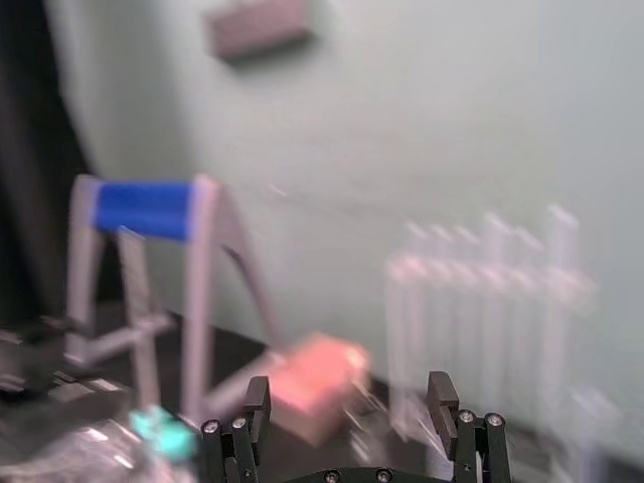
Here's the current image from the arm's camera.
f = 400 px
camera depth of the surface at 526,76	55.0 cm
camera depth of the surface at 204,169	102.8 cm
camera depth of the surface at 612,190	52.1 cm
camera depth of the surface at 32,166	86.6 cm
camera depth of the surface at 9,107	83.2 cm
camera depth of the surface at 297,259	91.8 cm
